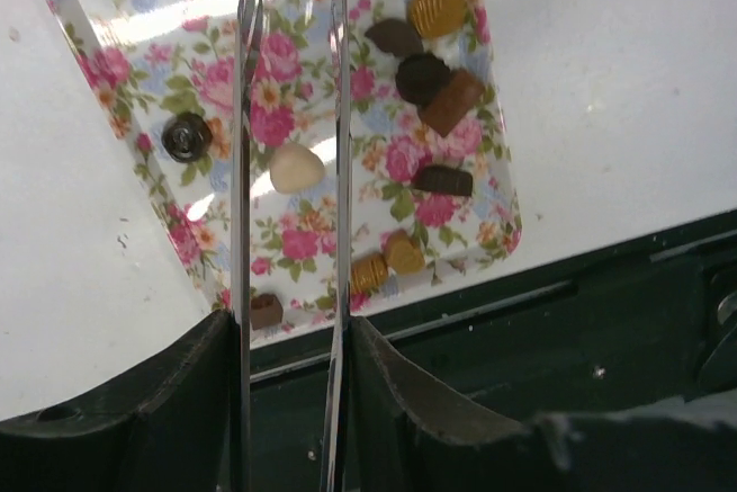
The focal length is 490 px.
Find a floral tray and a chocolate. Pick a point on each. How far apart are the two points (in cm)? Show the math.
Floral tray: at (149, 37), depth ≈ 26.7 cm
Chocolate: at (457, 99), depth ≈ 27.4 cm
Difference in the image plane ≈ 17.5 cm
Depth difference = 27.4 - 26.7 = 0.7 cm
Straight-line distance = √(difference in the image plane² + depth difference²) = √(17.5² + 0.7²) = 17.5 cm
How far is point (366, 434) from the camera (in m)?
0.095
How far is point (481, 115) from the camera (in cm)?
29.2
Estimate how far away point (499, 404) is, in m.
0.398
